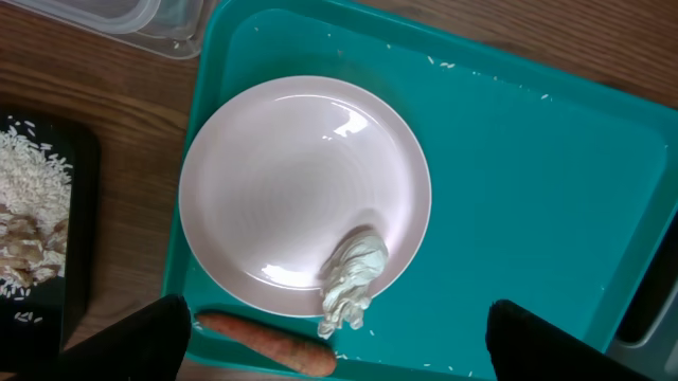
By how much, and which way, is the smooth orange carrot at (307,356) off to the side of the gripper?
left: 2.6 centimeters
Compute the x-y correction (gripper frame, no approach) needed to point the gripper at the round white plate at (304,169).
left: 2.7 centimeters / down: 3.0 centimeters
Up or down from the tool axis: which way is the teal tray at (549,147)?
down
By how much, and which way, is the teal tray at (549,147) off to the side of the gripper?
right: 17.7 centimeters
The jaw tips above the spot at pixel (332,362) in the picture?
yes
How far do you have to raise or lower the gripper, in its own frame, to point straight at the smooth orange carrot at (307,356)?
down: 17.9 centimeters
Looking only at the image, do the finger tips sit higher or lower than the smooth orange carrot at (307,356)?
higher
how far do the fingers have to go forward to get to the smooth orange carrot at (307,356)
12.7 centimeters
